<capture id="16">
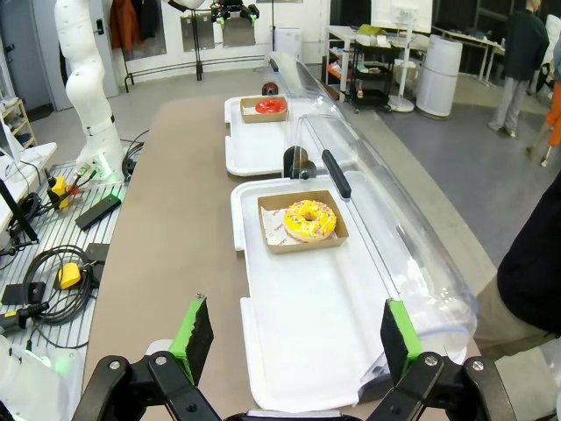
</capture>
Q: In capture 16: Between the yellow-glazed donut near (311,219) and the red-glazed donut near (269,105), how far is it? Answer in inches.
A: ~20.0 in
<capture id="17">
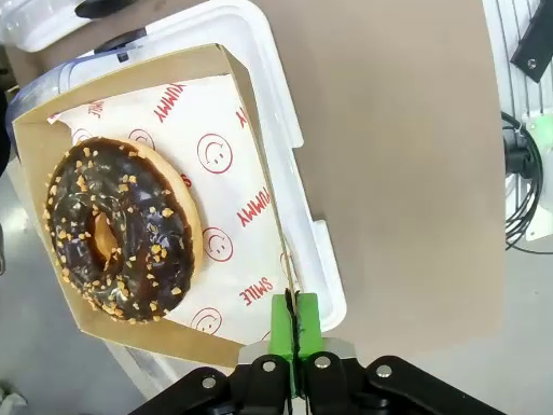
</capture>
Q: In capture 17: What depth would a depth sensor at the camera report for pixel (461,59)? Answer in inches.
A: ~15.4 in
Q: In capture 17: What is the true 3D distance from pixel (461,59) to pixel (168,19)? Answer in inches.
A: ~12.9 in
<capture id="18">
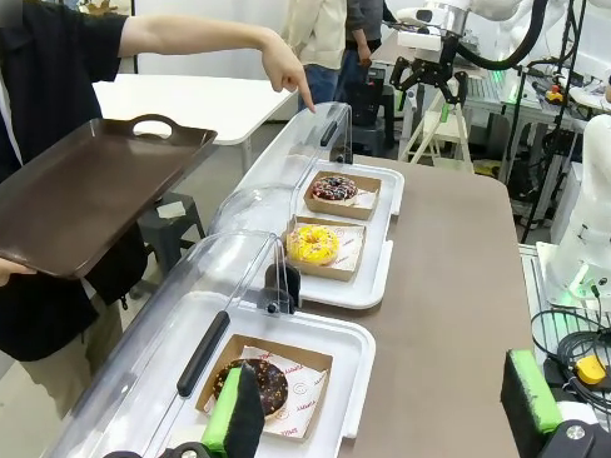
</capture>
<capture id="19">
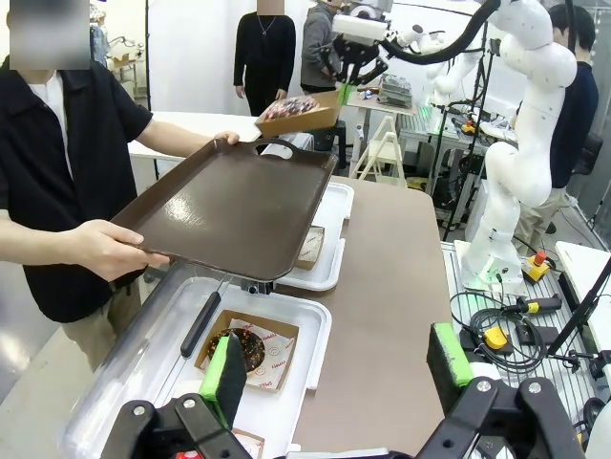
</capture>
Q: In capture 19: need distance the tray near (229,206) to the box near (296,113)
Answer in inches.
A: ~7.6 in
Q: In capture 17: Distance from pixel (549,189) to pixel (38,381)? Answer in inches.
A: ~122.0 in
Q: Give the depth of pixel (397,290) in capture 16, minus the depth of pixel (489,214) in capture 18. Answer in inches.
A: -25.6 in
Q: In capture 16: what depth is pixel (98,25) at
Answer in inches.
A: ~116.6 in
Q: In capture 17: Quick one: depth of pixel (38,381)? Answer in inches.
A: ~90.3 in
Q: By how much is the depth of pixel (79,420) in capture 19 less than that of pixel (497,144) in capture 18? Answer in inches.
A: 92.8 in
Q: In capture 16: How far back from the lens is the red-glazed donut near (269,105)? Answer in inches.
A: ~36.7 in
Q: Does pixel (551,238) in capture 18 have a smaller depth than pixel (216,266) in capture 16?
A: no
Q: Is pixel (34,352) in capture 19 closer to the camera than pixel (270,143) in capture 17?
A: no
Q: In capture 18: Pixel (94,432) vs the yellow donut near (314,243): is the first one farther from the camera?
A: no
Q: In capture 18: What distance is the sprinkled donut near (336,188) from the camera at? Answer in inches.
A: ~36.6 in
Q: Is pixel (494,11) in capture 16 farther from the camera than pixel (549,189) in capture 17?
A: yes
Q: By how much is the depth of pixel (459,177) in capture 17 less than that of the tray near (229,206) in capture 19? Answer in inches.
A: 4.3 in
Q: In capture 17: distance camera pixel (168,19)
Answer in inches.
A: ~14.6 in
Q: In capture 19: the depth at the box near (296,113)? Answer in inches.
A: ~21.9 in
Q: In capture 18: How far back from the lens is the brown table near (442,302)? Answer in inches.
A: ~27.9 in
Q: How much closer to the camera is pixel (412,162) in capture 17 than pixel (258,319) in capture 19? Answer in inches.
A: 5.6 in
